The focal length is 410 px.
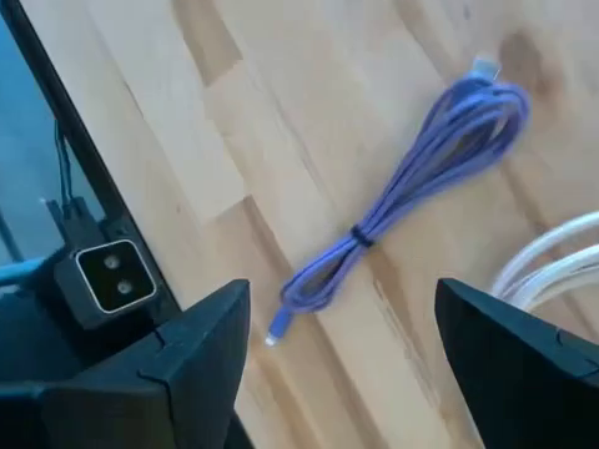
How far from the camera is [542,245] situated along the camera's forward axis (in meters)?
0.179

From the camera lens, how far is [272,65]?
0.750 feet

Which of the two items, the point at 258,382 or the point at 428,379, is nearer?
the point at 428,379

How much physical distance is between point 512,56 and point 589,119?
0.043 m

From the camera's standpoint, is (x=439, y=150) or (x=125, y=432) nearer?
(x=125, y=432)

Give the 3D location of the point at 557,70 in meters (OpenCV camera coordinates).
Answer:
(0.113, -0.068, 0.173)

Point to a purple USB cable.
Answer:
(403, 187)

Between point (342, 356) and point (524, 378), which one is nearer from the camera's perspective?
point (524, 378)

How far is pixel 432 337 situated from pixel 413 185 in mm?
84

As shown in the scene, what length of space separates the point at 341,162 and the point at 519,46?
0.099 m

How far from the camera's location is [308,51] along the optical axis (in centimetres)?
21.8

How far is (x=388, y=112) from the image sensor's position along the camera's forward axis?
20.6 cm

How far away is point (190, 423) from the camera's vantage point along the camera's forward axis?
66 millimetres

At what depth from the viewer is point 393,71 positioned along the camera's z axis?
20.2 centimetres

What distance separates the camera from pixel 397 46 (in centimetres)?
19.9

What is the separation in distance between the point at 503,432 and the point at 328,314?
167 millimetres

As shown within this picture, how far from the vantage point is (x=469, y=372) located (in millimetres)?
87

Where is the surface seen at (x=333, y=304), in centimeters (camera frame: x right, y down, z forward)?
(2.0, 4.7, 23.8)
